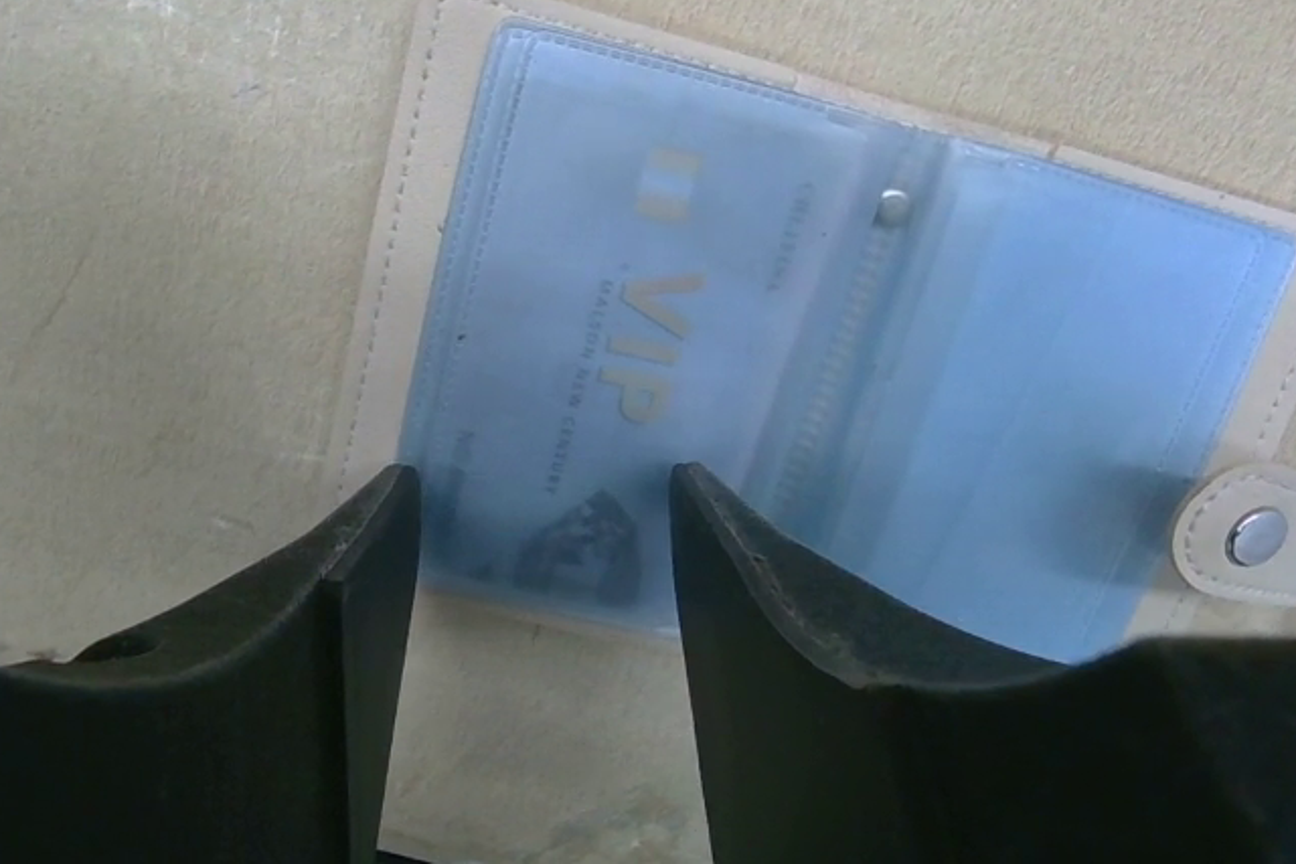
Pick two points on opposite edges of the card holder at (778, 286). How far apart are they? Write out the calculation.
Real span: about 15.1 cm
Edge pixels: (368, 262), (1192, 490)
Span in pixels = sqrt((1192 - 368)^2 + (490 - 262)^2) = 855 px
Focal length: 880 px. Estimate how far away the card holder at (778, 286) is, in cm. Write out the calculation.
Depth = focal length * real span / span in pixels = 880 * 15.1 / 855 = 15.5 cm
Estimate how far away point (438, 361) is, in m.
0.152
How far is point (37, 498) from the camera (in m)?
0.160
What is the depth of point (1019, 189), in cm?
14.3
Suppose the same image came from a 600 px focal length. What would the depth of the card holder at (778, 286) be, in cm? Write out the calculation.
Depth = focal length * real span / span in pixels = 600 * 15.1 / 855 = 10.6 cm
